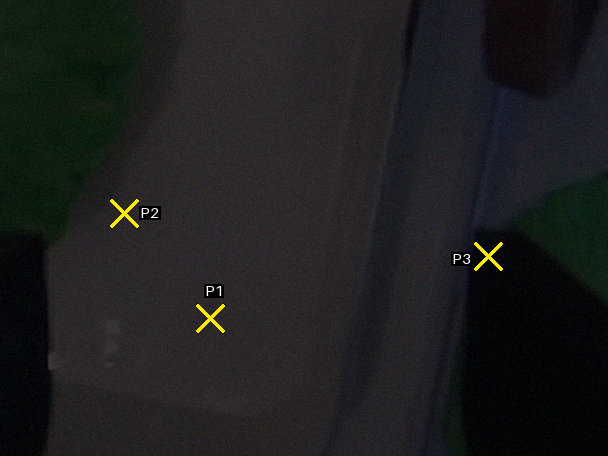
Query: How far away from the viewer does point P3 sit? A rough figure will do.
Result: It's 11 cm away.
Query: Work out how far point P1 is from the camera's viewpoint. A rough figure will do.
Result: That's 29 cm.
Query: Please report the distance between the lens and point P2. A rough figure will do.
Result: 29 cm or so.
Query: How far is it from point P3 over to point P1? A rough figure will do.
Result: Looks like 19 cm.
